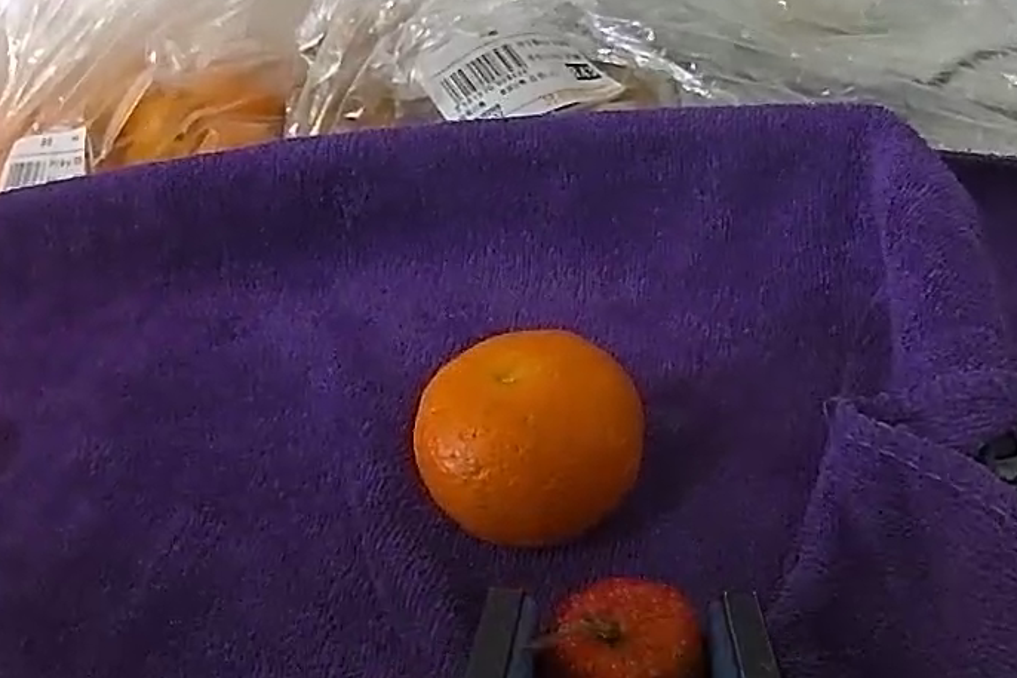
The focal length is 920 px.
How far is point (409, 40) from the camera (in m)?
0.25
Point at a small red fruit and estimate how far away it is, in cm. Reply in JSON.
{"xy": [623, 671], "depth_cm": 10.8}
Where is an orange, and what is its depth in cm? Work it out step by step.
Position in the image: (532, 423)
Opposite edges: (412, 438), (642, 438)
Size in pixels = 642 - 412 = 230 px
True size ≈ 4.0 cm
Depth = focal length * true size / size in pixels = 920 * 4.0 / 230 = 16.0 cm
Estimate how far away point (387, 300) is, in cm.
21.8
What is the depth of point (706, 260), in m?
0.21
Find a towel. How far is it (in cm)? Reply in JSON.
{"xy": [178, 583], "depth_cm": 16.2}
